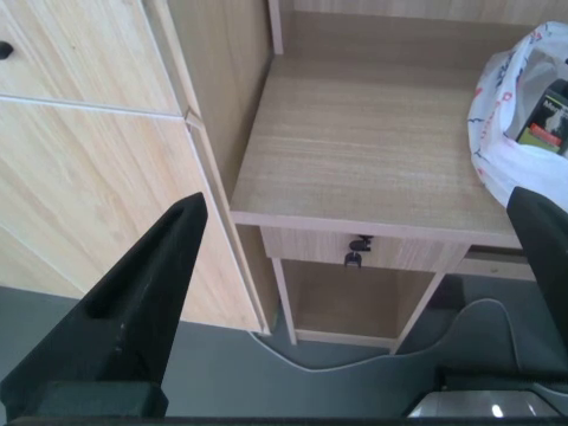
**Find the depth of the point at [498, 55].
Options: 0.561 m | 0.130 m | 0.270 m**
0.561 m

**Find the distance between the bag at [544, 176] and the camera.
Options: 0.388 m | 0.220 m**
0.388 m

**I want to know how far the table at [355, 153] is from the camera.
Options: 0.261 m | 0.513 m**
0.513 m

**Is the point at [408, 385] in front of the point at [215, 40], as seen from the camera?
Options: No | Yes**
No

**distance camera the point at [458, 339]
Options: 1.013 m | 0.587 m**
1.013 m

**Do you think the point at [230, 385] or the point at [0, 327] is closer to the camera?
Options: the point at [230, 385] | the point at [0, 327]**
the point at [230, 385]

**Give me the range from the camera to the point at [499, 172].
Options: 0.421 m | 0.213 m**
0.421 m

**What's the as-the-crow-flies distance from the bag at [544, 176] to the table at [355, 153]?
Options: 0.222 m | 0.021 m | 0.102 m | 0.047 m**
0.222 m

